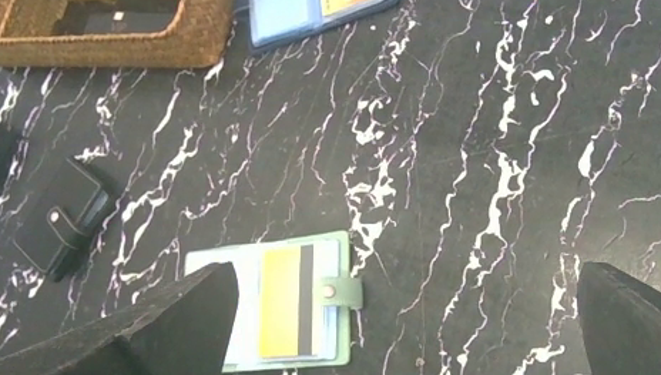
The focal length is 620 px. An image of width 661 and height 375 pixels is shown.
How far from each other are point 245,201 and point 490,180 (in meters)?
0.22

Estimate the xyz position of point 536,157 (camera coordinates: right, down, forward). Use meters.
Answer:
(0.153, -0.022, 0.442)

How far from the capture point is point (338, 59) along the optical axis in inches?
21.96

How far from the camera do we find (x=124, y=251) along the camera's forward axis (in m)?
0.61

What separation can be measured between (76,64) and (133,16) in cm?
8.9

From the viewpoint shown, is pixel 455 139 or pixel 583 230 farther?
pixel 455 139

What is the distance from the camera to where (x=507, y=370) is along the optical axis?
40.9cm

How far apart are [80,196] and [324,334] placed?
11.92 inches

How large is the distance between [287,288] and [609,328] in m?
0.40

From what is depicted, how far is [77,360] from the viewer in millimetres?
91

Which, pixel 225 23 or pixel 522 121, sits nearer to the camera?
pixel 522 121

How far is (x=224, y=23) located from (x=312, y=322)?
1.020 feet

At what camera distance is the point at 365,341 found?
466 millimetres

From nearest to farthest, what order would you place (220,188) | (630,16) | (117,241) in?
(630,16) < (220,188) < (117,241)

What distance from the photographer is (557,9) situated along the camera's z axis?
18.45 inches

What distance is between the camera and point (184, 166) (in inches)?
23.96

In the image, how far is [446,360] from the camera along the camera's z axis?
43.2 cm

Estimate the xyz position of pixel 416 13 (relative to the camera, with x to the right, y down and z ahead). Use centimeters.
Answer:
(7.6, -15.0, 53.1)

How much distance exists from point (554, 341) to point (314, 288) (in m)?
0.19

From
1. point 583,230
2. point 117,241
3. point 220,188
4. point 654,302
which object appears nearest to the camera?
point 654,302

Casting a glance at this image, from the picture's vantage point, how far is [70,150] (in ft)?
2.28

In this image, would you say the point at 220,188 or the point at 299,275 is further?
the point at 220,188

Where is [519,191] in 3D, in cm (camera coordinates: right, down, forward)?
(13.9, 0.3, 44.1)
